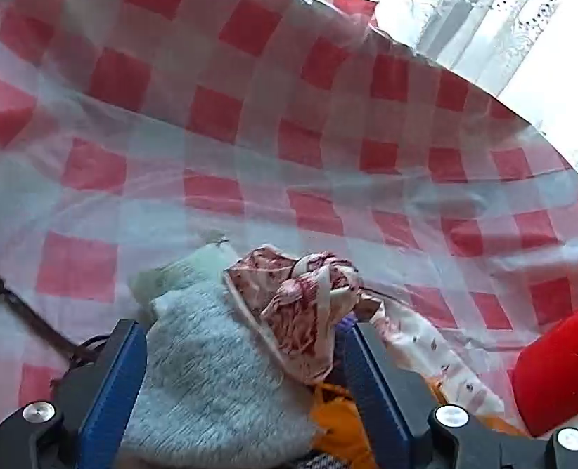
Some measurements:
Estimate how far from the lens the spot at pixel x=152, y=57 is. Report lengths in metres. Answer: 0.401 metres
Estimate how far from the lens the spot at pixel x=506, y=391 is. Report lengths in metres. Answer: 0.391 metres
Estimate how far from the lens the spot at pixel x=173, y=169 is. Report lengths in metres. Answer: 0.399 metres
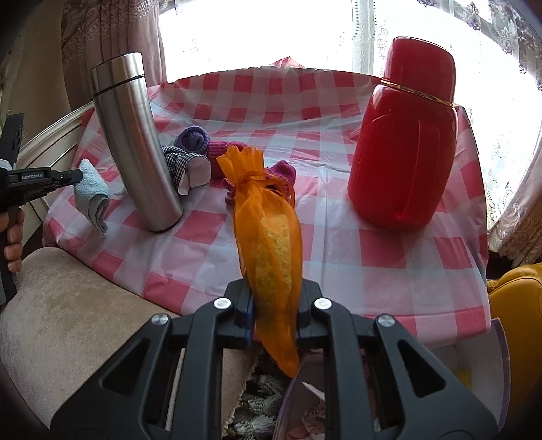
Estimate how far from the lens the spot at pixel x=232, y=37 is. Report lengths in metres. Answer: 0.524 metres
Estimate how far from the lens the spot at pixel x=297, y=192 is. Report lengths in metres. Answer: 0.299 metres
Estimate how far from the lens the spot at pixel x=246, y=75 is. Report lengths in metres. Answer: 0.533 metres
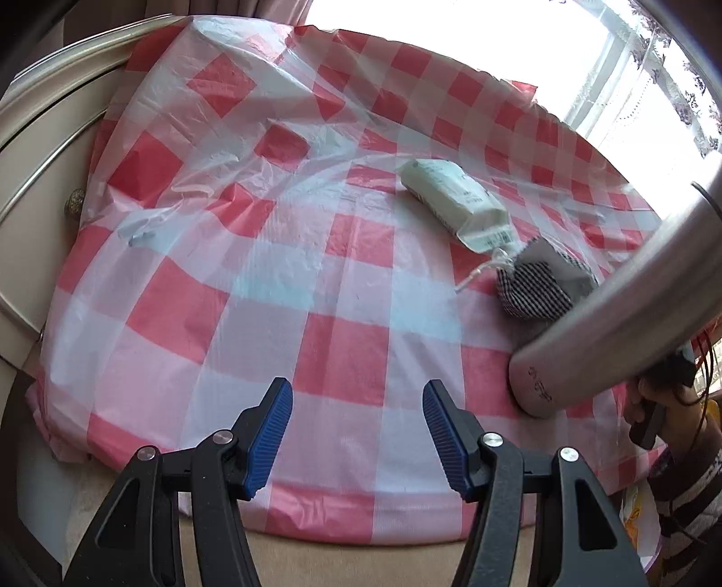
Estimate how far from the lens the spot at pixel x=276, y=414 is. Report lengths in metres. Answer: 0.093 metres
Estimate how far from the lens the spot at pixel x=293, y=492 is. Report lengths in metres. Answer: 0.122 metres
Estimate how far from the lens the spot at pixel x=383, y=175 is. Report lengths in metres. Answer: 0.301 metres
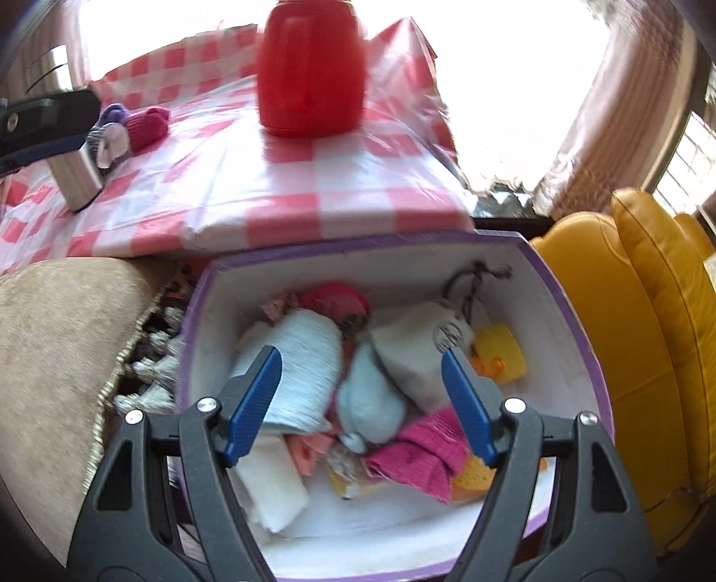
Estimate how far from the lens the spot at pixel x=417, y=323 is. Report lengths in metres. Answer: 0.249 metres
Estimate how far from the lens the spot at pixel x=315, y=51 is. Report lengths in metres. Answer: 0.184 metres
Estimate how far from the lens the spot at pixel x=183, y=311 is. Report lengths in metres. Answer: 0.197 metres
